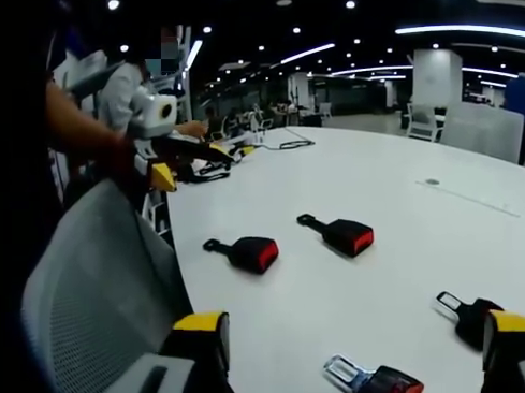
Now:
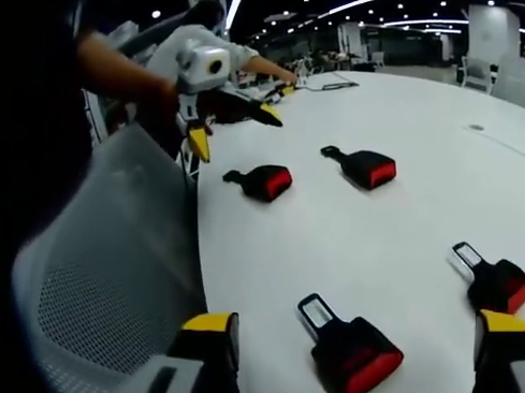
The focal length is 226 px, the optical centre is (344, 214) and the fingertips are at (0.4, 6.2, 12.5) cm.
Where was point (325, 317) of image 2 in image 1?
[351, 372]
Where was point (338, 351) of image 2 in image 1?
out of view
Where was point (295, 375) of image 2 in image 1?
out of view
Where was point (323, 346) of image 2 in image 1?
out of view
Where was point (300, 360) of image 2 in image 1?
out of view
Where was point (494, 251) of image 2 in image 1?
[470, 293]
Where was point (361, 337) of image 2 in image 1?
[389, 380]
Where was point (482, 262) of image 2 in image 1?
[462, 304]
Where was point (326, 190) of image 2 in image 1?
[312, 259]
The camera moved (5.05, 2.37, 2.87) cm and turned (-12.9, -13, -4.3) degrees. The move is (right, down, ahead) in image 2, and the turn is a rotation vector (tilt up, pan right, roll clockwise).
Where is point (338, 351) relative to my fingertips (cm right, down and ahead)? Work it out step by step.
Match in image 1: out of view, so can't triangulate
Depth by eye ≈ 12.5 cm
Right of the camera ≈ -0.4 cm
Down from the camera ≈ 8.8 cm
Offset = (right, down, depth) − fingertips = (-0.4, 8.8, 12.5) − (0.4, 6.2, 12.5) = (-0.8, 2.6, 0.0) cm
Between the fingers? no
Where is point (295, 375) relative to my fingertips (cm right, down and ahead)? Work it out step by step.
Match in image 1: out of view, so can't triangulate
Depth by eye ≈ 13.1 cm
Right of the camera ≈ -3.5 cm
Down from the camera ≈ 11.7 cm
Offset = (right, down, depth) − fingertips = (-3.5, 11.7, 13.1) − (0.4, 6.2, 12.5) = (-3.9, 5.5, 0.6) cm
Between the fingers? no
